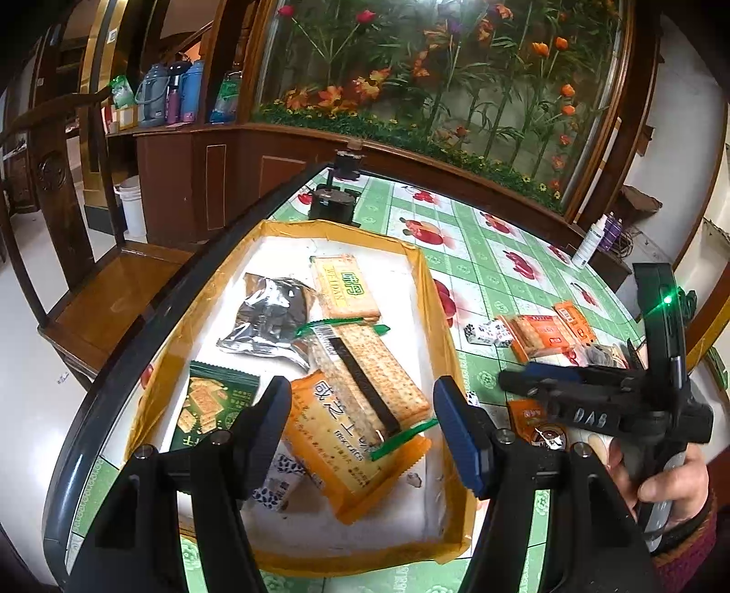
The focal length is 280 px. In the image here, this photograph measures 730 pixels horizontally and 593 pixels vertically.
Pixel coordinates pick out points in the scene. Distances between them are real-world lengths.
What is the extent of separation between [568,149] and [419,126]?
859 mm

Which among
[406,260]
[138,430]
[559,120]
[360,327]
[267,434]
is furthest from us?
[559,120]

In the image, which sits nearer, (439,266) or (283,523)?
(283,523)

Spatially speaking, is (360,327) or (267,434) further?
(360,327)

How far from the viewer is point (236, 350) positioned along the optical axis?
0.653 ft

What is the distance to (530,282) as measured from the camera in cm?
44.0

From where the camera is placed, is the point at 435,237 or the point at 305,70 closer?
the point at 435,237

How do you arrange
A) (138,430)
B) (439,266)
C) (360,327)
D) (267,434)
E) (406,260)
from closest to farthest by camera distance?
(267,434) → (138,430) → (360,327) → (406,260) → (439,266)

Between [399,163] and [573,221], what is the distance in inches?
42.31

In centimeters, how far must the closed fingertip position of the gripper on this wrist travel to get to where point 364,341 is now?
7.2

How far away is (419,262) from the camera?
30.2cm

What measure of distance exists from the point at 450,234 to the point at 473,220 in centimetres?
15.5

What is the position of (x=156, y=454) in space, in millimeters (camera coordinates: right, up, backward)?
(-65, -46, -61)

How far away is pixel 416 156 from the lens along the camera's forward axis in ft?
3.766

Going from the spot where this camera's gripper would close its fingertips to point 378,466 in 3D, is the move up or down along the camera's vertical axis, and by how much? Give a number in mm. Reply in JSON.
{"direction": "down", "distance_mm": 61}

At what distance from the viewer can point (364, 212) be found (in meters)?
0.461

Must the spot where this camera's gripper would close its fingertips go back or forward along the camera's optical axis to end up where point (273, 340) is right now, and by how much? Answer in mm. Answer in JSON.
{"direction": "forward", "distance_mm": 66}

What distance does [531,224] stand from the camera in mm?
1278

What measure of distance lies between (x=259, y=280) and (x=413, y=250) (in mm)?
173

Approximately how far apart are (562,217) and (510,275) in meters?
1.273

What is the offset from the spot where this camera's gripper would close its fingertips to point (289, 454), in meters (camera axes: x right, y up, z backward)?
(-0.044, -0.055, -0.020)

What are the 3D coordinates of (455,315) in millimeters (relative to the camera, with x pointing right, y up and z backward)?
(107, -10, -312)

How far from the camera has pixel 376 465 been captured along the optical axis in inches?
5.90

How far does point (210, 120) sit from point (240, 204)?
0.522 meters

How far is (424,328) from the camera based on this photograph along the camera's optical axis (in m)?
0.254

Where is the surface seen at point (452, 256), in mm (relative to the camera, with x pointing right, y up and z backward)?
(140, 79, -420)

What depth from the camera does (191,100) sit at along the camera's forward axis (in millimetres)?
943
